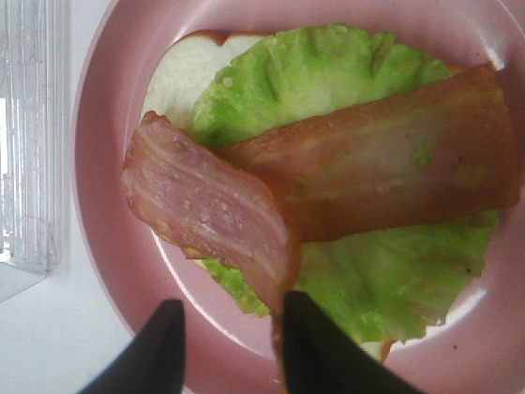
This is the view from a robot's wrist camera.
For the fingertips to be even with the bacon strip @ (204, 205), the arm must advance 0.071 m.
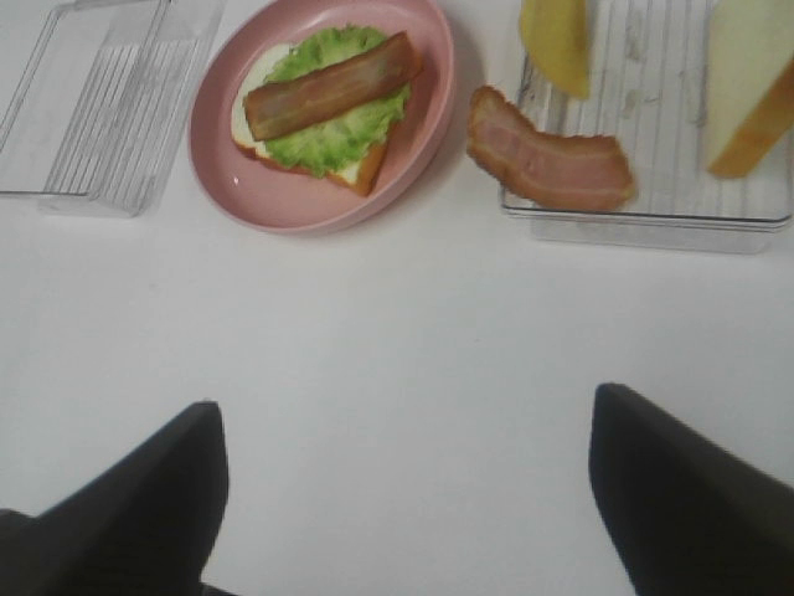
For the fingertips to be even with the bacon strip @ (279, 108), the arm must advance 0.342 m.
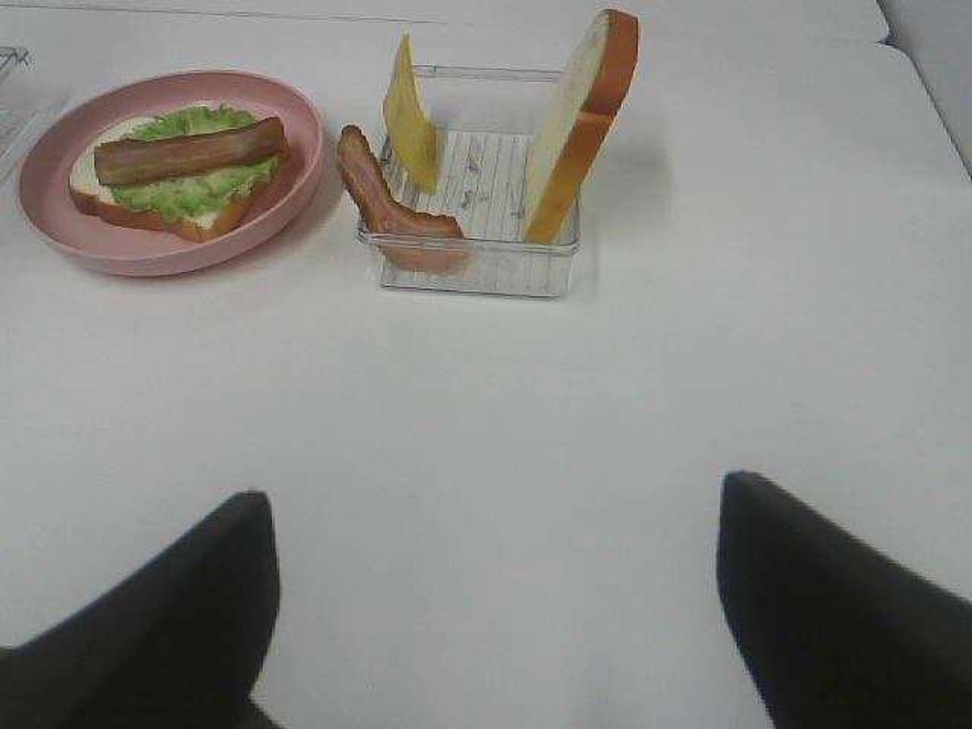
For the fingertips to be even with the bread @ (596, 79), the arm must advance 0.337 m.
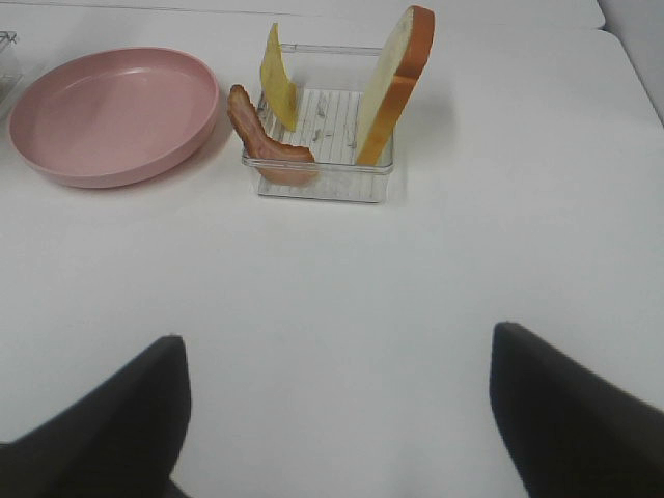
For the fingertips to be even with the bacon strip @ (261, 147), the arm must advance 0.352 m.
